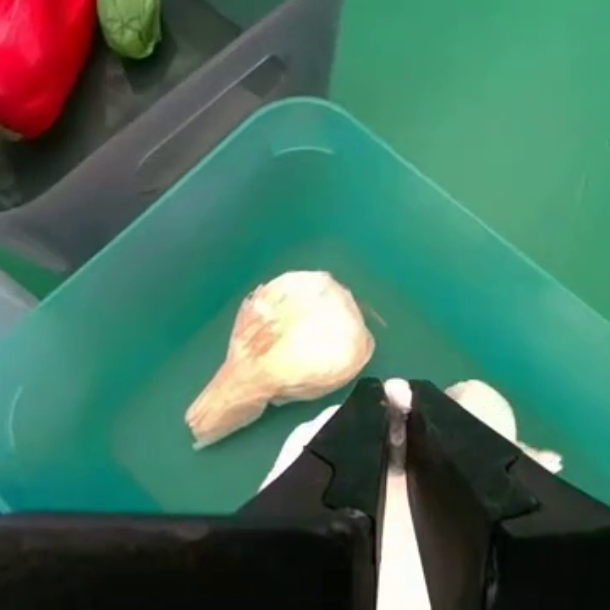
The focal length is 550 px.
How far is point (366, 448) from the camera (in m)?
0.075
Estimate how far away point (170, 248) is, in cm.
15.8
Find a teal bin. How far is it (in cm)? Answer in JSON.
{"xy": [300, 200], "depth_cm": 18.8}
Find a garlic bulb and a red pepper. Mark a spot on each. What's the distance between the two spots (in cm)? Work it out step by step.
Garlic bulb: pixel (300, 346), depth ≈ 16.9 cm
Red pepper: pixel (14, 61), depth ≈ 19.6 cm
Difference in the image plane ≈ 14.6 cm
Depth difference = 19.6 - 16.9 = 2.7 cm
Straight-line distance = √(difference in the image plane² + depth difference²) = √(14.6² + 2.7²) = 14.8 cm
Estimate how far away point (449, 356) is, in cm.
19.4
